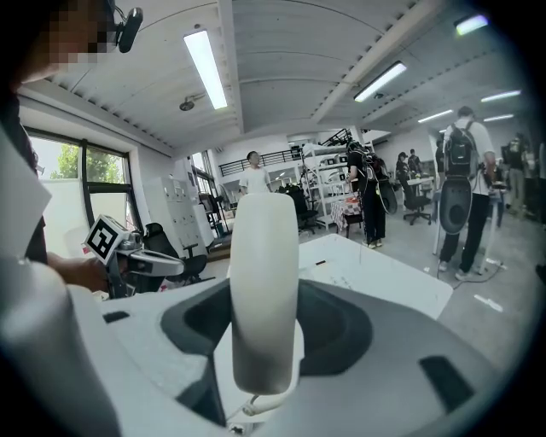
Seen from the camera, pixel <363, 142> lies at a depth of 315 cm.
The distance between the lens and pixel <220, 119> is 215 cm.
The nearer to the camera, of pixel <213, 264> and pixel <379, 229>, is pixel <379, 229>.
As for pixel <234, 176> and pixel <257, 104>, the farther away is pixel <234, 176>.
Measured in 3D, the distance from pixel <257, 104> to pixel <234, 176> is 290 cm.
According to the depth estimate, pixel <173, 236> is 184 cm from the camera.
